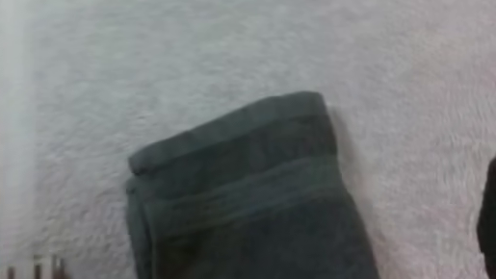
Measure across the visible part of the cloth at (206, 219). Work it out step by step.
True span ≈ 13.9 cm
Opposite edges: (130, 234), (347, 192)
Span in the image = sqrt((347 - 130)^2 + (234 - 192)^2) = 221 px
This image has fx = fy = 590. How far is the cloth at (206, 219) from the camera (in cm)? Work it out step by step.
Distance from the camera = focal length * true span / span in the image = 590 * 13.9 / 221 = 37.1 cm
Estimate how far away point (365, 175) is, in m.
0.383
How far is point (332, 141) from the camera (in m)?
0.382
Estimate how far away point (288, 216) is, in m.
0.358
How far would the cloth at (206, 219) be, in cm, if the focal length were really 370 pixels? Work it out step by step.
Distance from the camera = focal length * true span / span in the image = 370 * 13.9 / 221 = 23.3 cm
